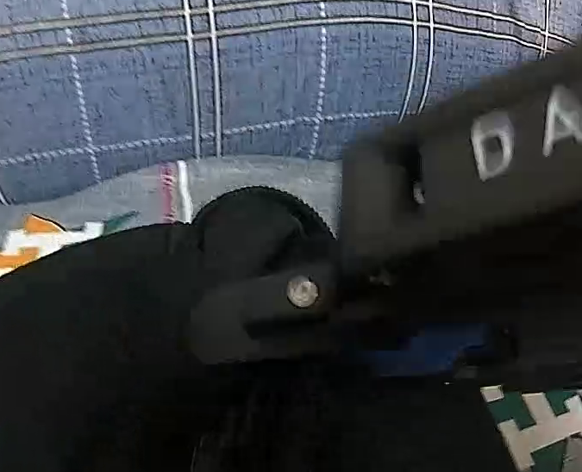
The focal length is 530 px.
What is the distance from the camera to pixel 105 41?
0.922 ft

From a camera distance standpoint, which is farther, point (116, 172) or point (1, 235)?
point (116, 172)

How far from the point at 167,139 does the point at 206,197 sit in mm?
56

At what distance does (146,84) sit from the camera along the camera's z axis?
0.999 feet

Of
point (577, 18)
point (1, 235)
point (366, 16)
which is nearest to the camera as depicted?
point (1, 235)

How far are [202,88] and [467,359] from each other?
0.256 m

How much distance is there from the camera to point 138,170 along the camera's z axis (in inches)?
13.13

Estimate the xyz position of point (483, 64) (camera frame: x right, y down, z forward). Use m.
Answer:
(0.148, -0.134, 0.376)

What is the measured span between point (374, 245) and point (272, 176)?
266 mm

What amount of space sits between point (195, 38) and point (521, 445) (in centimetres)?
27.7

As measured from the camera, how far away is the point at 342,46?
13.06 inches

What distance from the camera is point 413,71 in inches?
14.12

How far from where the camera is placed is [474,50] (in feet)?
1.205

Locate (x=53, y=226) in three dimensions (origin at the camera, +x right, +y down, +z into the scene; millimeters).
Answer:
(-133, -8, 279)

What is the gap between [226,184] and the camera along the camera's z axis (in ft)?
1.057

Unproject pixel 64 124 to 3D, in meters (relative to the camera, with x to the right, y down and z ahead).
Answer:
(-0.136, -0.071, 0.299)

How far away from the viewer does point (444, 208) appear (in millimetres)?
65

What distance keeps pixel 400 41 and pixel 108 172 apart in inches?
8.44

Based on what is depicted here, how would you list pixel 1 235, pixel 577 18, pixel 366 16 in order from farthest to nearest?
pixel 577 18 > pixel 366 16 > pixel 1 235

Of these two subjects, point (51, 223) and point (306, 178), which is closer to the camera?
point (51, 223)

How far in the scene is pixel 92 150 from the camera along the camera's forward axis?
12.52 inches

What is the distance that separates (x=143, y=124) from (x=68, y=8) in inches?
3.50

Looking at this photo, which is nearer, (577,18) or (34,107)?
(34,107)
